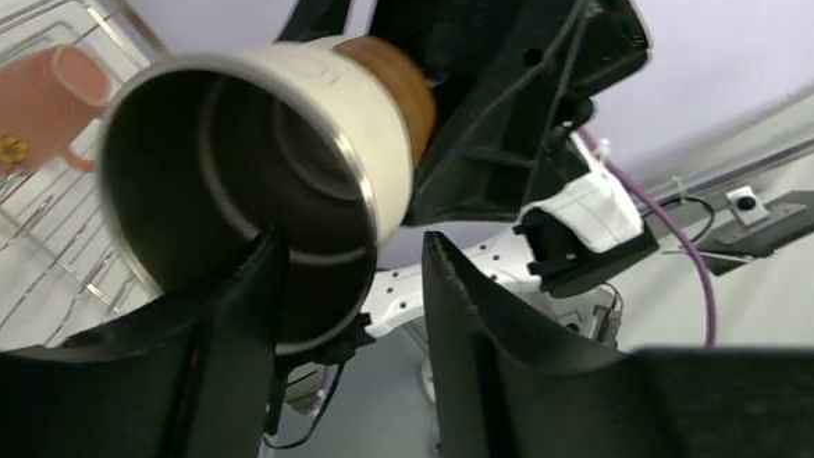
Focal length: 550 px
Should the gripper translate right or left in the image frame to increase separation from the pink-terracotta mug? Right
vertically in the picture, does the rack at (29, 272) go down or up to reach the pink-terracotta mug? Up
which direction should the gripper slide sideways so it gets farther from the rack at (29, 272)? Right
